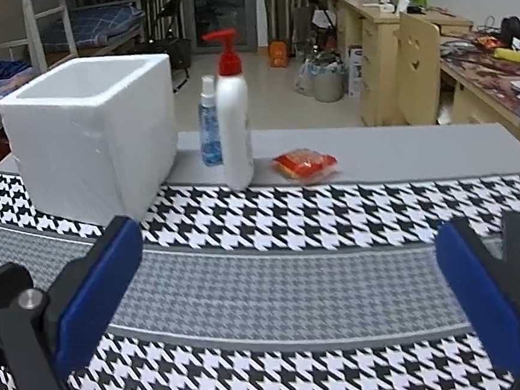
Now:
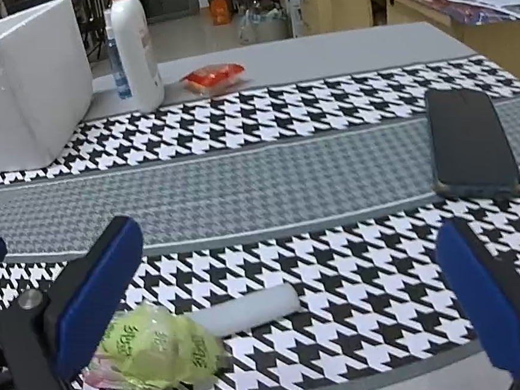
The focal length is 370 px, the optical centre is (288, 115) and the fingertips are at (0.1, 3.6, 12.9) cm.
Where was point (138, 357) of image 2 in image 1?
out of view
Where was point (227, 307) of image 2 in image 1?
out of view
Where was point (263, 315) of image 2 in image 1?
out of view
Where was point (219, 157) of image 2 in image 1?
[316, 257]
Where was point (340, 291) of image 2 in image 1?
out of view
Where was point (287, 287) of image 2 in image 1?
out of view
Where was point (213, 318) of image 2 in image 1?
out of view
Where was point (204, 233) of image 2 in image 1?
[306, 335]
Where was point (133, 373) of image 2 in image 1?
out of view
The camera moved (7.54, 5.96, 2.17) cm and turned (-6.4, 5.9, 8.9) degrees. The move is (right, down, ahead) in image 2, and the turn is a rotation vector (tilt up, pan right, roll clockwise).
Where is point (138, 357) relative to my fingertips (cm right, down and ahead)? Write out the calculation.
In image 1: out of view, so can't triangulate
Estimated depth ≈ 14.2 cm
Right of the camera ≈ -7.4 cm
Down from the camera ≈ 11.9 cm
From the fingertips = (right, down, depth) − fingertips = (-7.4, 11.9, 14.2) − (0.1, 3.6, 12.9) = (-7.5, 8.3, 1.3) cm
Would closing now pinch that exact spot? no
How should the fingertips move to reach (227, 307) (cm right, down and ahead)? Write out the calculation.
In image 1: out of view, so can't triangulate
Estimated depth ≈ 19.7 cm
Right of the camera ≈ -3.7 cm
Down from the camera ≈ 11.4 cm
From the fingertips = (right, down, depth) − fingertips = (-3.7, 11.4, 19.7) − (0.1, 3.6, 12.9) = (-3.8, 7.8, 6.8) cm
Would closing now pinch that exact spot? no
